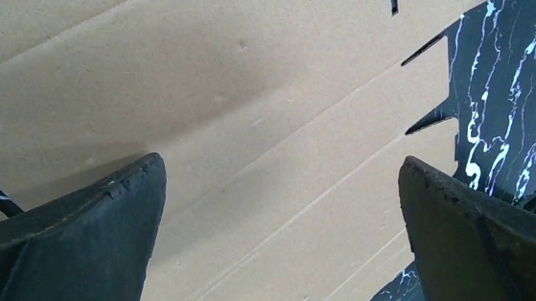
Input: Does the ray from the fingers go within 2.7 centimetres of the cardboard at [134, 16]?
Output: No.
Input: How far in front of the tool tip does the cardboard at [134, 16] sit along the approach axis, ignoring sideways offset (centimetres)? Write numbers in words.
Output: Three centimetres.
